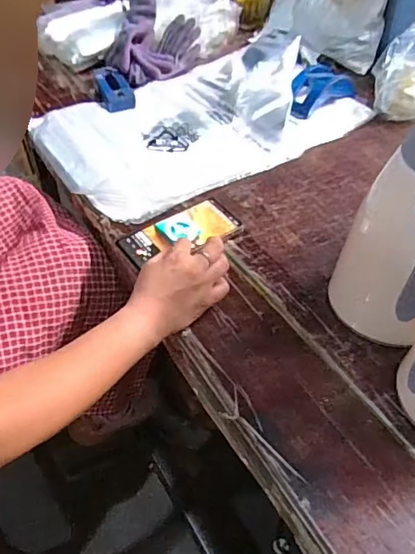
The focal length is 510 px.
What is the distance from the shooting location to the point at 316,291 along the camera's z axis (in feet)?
2.044

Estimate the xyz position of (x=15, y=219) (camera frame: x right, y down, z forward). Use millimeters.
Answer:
(-288, -84, 756)

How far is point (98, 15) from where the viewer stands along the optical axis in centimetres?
105.0

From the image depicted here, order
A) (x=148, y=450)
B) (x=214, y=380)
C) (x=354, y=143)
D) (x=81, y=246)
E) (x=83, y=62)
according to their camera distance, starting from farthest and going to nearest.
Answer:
(x=148, y=450)
(x=83, y=62)
(x=354, y=143)
(x=81, y=246)
(x=214, y=380)

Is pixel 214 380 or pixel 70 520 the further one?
pixel 70 520

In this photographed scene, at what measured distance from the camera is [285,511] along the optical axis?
459mm

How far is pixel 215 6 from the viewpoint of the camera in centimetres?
105.2

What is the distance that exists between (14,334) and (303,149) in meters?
0.520

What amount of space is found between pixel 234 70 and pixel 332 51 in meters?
0.207

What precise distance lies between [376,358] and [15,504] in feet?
2.609

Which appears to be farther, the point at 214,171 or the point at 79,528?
the point at 79,528

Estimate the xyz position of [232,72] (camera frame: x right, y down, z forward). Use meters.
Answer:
(0.042, -0.356, 0.961)

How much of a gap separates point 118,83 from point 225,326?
54.3 cm

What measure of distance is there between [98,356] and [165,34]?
0.739 m

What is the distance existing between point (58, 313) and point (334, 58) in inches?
29.18

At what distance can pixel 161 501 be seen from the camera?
1.071 m

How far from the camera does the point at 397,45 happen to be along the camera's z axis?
36.21 inches

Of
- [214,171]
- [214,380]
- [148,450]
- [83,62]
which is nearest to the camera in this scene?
[214,380]

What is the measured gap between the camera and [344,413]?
1.662 feet

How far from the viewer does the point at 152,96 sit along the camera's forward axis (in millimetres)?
923

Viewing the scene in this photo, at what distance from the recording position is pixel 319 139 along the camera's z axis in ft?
2.795

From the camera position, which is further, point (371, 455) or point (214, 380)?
point (214, 380)

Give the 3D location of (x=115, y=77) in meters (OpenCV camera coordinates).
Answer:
(-0.163, -0.342, 0.927)
